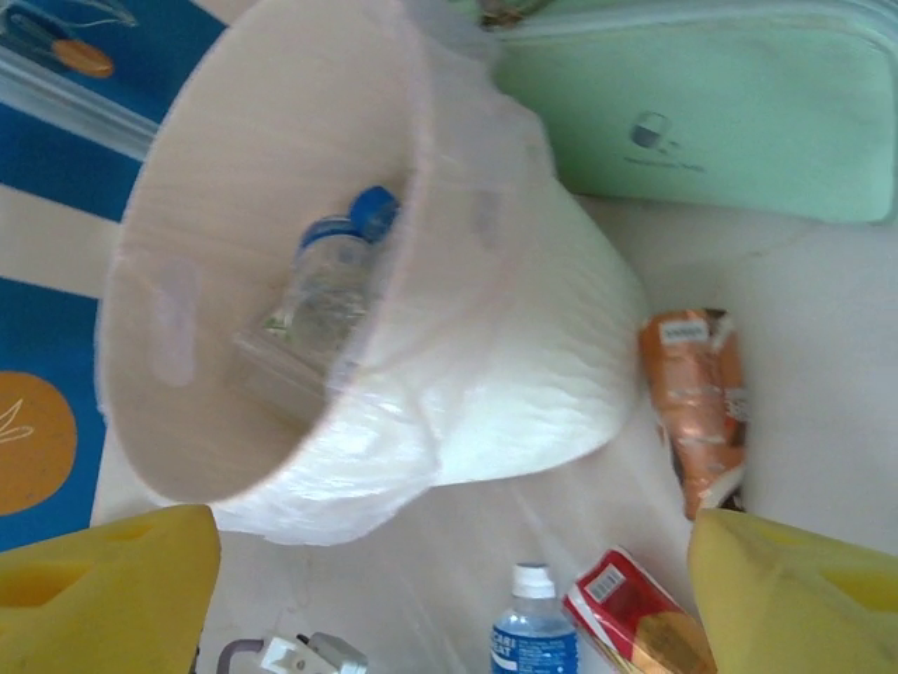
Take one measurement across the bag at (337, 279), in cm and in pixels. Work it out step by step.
True size ~ 27.1 cm
Edge pixels: (108, 417), (547, 153)
Size in pixels = sqrt((547 - 108)**2 + (417 - 153)**2) = 512 px
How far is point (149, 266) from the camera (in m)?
0.353
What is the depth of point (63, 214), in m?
0.689
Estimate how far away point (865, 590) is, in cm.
7.1
